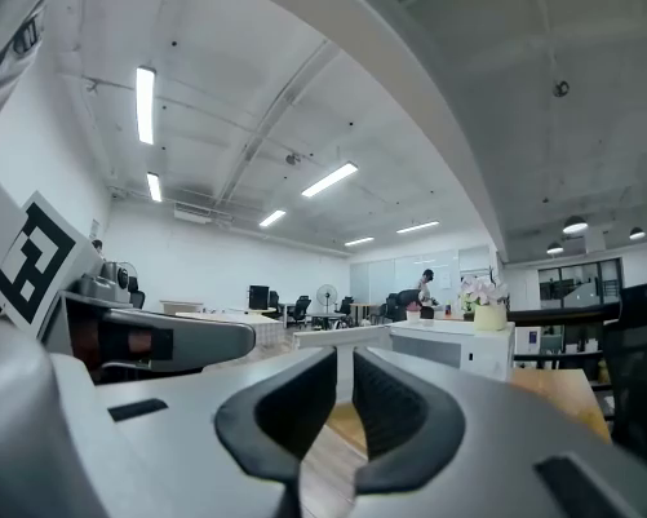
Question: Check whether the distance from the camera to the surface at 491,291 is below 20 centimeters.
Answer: nope

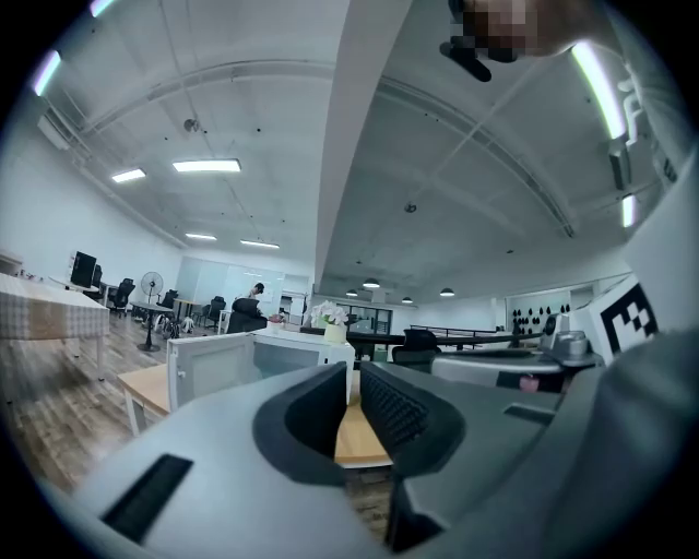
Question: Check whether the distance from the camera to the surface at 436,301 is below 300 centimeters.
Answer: nope

